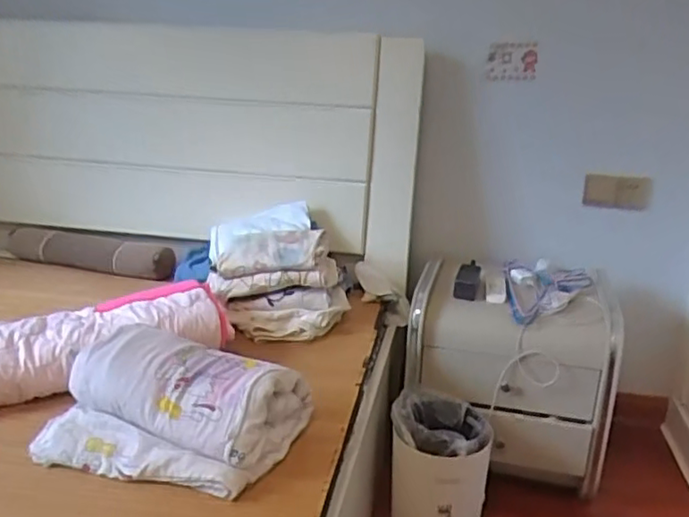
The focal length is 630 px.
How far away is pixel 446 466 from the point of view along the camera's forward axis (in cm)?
125.8

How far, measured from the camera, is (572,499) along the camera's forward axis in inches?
58.44

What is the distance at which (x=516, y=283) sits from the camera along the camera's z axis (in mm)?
1607

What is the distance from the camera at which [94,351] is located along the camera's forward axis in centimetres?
101.5

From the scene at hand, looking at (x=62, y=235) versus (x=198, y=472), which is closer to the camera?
(x=198, y=472)

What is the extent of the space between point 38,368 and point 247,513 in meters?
0.51

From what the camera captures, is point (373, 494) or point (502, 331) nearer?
point (373, 494)

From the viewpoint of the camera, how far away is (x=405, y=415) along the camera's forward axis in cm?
135.8

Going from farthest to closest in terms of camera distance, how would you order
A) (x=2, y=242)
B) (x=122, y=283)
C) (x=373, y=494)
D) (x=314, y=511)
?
(x=2, y=242), (x=122, y=283), (x=373, y=494), (x=314, y=511)

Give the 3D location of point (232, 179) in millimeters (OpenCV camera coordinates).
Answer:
(-318, -226, 1818)

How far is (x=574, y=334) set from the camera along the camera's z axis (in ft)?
4.63

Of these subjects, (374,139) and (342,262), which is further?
(374,139)

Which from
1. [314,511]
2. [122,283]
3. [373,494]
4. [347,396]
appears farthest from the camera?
[122,283]

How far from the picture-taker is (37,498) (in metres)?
0.90

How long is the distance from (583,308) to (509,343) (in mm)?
193

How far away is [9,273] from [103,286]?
0.26 meters

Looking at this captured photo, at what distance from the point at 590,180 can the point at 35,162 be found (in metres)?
1.50

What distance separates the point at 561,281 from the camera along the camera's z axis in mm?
1605

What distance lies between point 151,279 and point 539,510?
113.8 centimetres

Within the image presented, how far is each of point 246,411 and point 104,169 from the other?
1048 mm

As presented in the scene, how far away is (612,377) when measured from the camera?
1396mm

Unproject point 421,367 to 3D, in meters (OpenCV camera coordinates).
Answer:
(0.178, 0.251, 1.460)

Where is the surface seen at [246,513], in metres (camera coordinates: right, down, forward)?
(-0.132, 0.344, 0.857)
